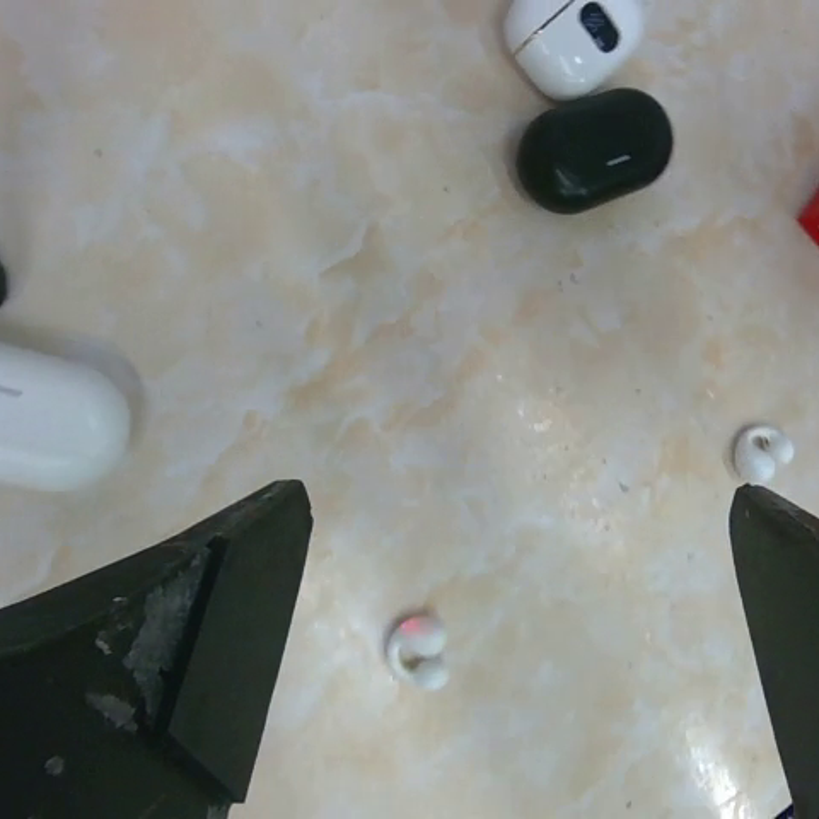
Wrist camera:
### I need the length of the black charging case seen at (594,152). Tell me briefly.
The overall length of the black charging case seen at (594,152) works out to 6.4 cm.

### Give your best guess for how wide the black charging case seen at (594,152) is. Tell me briefly.
Edge to edge, the black charging case seen at (594,152) spans 3.9 cm.

### What is the depth value of the black charging case seen at (594,152)? Tell me briefly.
The range from the camera to the black charging case seen at (594,152) is 27.4 cm.

